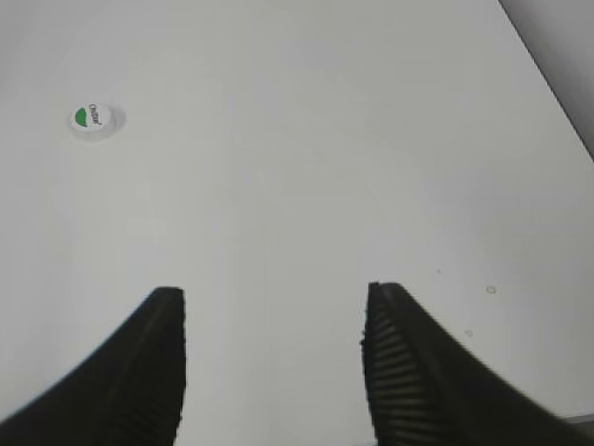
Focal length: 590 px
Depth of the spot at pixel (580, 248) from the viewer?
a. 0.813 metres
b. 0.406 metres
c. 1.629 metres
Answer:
b
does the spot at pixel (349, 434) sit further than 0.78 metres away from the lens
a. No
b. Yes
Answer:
a
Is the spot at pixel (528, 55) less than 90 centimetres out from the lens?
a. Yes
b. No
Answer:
a
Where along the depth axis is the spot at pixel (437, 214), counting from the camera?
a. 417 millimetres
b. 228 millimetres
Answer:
a
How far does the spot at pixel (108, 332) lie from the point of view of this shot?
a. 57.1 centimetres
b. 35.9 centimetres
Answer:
b
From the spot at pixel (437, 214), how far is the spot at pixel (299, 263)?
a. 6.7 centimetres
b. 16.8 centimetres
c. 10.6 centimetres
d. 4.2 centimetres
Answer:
c
